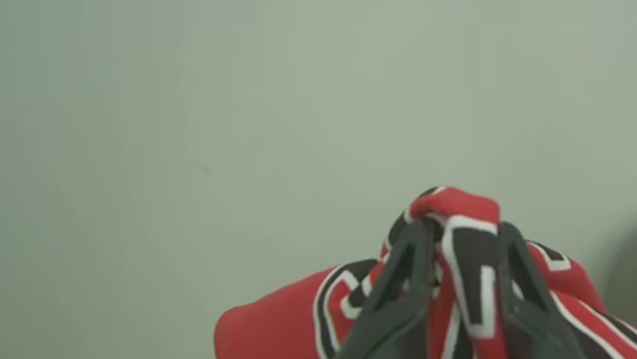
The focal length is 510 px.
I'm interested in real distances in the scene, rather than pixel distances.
Operator: Estimate the distance that separates point (522, 12) and point (352, 26).
Robot: distance from point (522, 12) to point (352, 26) is roughly 18.1 cm
Operator: Is point (518, 77) less than 120 cm from the camera? Return a boolean.
Robot: true
Operator: What distance separates point (522, 12) from the camera?
Robot: The depth of point (522, 12) is 50.1 cm.
Operator: Compute the norm of the vector from point (12, 239) to point (426, 7).
Robot: In the real scene, point (12, 239) and point (426, 7) are separated by 43.0 cm, point to point.
Operator: Give me the depth of point (426, 7).
Robot: The photo places point (426, 7) at a depth of 48.9 cm.
Operator: Let me know the depth of point (91, 11).
Robot: The z-distance from the camera to point (91, 11) is 46.0 cm.
Operator: Report the depth value at point (352, 26).
Robot: Point (352, 26) has a depth from the camera of 48.8 cm.
Operator: What depth does the camera see point (12, 239) at?
Robot: From the lens, point (12, 239) is about 51.4 cm away.
